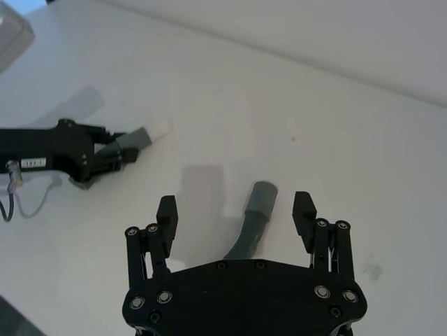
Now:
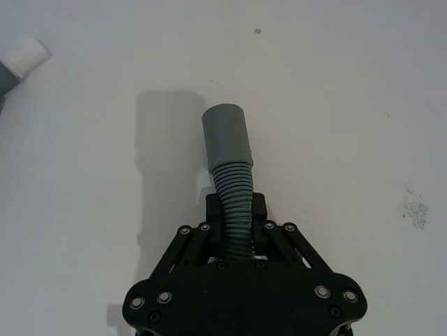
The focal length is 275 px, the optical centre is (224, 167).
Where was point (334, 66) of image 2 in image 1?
[338, 170]
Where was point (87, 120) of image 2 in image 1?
[182, 173]
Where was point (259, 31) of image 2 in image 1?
[294, 140]
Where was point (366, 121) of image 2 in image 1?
[351, 207]
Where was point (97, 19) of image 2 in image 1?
[199, 116]
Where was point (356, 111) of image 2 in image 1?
[346, 200]
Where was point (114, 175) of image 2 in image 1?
[191, 207]
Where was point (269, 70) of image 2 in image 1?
[296, 164]
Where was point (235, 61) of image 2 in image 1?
[275, 155]
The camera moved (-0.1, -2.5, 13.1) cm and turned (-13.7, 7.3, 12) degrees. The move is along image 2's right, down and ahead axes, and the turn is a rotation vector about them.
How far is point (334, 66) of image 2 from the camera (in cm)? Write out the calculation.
Match in image 1: (338, 170)
Lens distortion: small
With the camera's turn undone = (338, 170) rotated by (13.7, -7.3, -12) degrees = (293, 85)
Parallax in x = 293 - 334 = -41 px
Pixels from centre = 293 - 224 = 69 px
Depth = (focal length * move right - pixels from centre * move ahead) / parallax = (275 * (-0.1) - 69 * 13.1) / (-41) = (-27.5 - 903.9) / (-41) = -931.4 / (-41) = 22.7 cm
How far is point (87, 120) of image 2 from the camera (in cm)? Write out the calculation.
Match in image 1: (182, 173)
Lens distortion: small
With the camera's turn undone = (182, 173) rotated by (13.7, -7.3, -12) degrees = (139, 119)
Parallax in x = 139 - 87 = 52 px
Pixels from centre = 139 - 224 = -85 px
Depth = (focal length * move right - pixels from centre * move ahead) / parallax = (275 * (-0.1) - (-85) * 13.1) / 52 = (-27.5 - (-1113.5)) / 52 = 1086 / 52 = 20.9 cm
